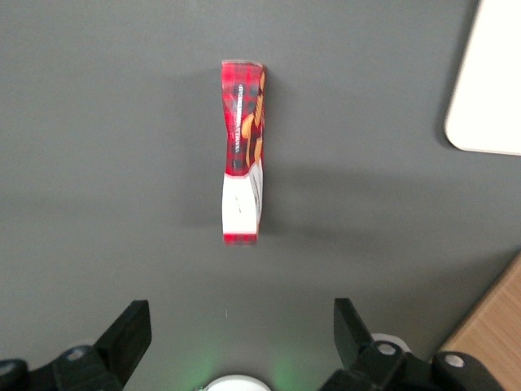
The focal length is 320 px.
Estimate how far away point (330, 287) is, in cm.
53.6
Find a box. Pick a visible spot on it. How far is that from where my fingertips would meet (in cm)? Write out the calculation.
Where the fingertips would meet: at (239, 300), depth ≈ 16.3 cm
Box: at (244, 155), depth ≈ 36.3 cm
Forward = object depth - fingertip depth = 36.3 - 16.3 = 20.0 cm
Right of the fingertips ≈ -0.9 cm
Down from the fingertips ≈ -10.3 cm
Distance = √(forward² + right² + down²) = √(20.0² + (-0.9)² + (-10.3)²) = 22.5 cm
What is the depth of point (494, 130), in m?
0.44
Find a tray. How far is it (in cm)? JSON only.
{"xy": [488, 90], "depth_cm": 41.8}
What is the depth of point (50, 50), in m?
0.41
